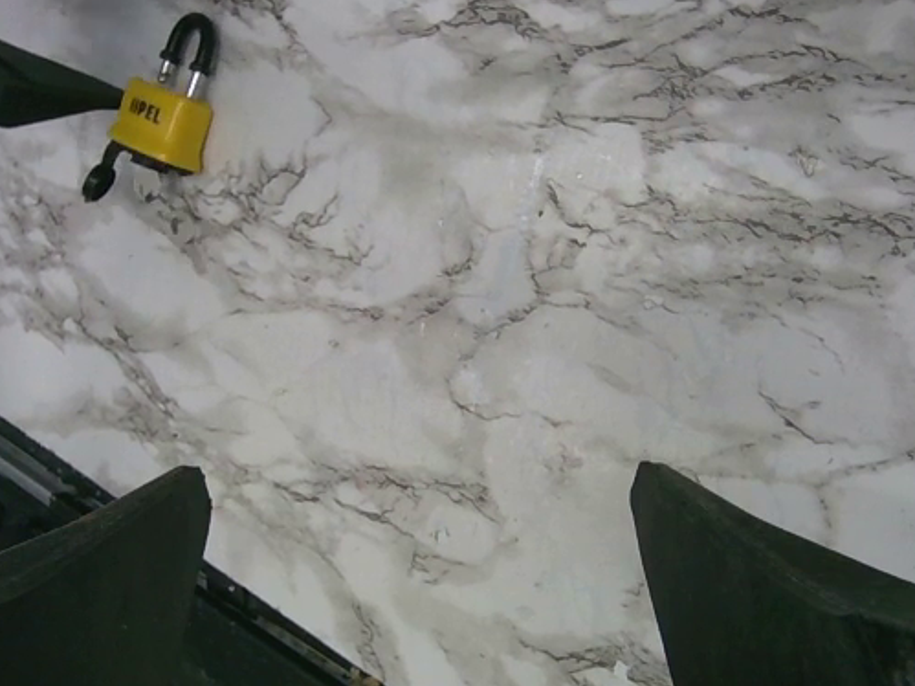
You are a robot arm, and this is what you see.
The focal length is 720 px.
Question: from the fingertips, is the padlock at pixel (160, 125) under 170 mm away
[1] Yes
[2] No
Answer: [2]

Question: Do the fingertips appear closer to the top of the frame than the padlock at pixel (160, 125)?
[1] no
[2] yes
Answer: [1]

